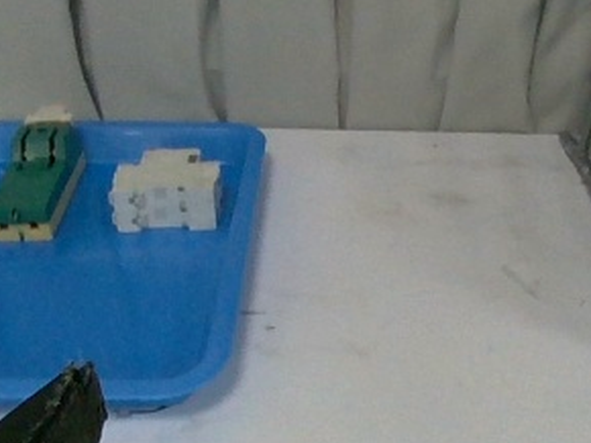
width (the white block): 7.8 cm
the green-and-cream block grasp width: 5.5 cm
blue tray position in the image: (1, 294)
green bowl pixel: not in this picture
